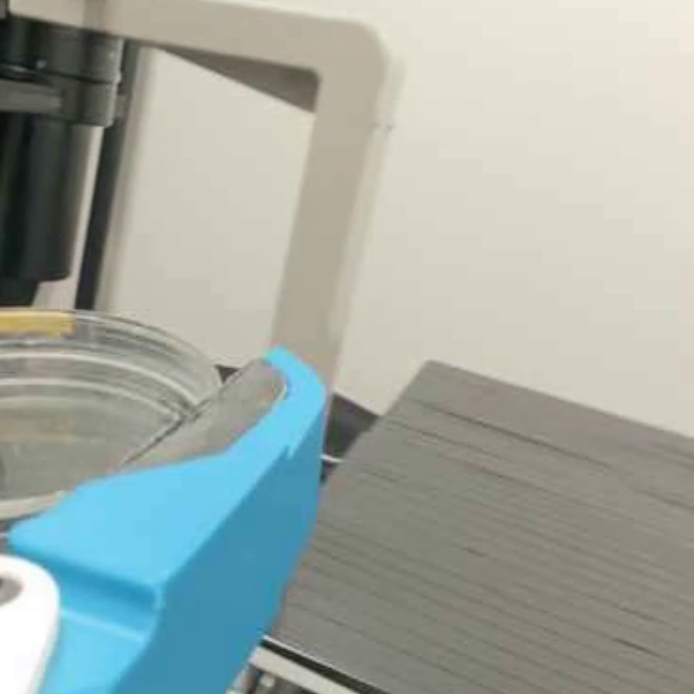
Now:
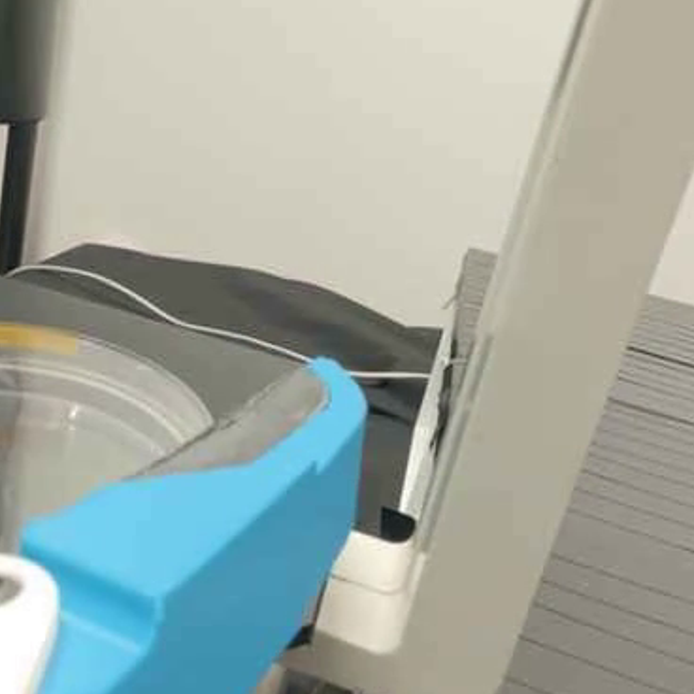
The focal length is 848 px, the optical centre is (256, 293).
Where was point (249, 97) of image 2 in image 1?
[255, 324]
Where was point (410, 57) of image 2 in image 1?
[379, 297]
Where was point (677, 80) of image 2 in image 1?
[301, 307]
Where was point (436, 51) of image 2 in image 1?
[399, 294]
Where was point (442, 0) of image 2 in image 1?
[402, 256]
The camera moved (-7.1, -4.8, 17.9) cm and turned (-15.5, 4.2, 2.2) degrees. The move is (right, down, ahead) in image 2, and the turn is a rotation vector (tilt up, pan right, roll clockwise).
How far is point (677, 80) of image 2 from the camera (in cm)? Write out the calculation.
In image 1: (301, 307)
Lens distortion: small
With the camera's turn undone = (301, 307) rotated by (15.5, -4.2, -2.2) degrees = (235, 72)
Parallax in x = 235 - 677 = -442 px
Pixels from centre = 235 - 256 = -21 px
Depth = (focal length · move right - pixels from centre · move ahead) / parallax = (848 · (-7.1) - (-21) · 17.9) / (-442) = (-6020.8 - (-375.9)) / (-442) = -5644.9 / (-442) = 12.8 cm
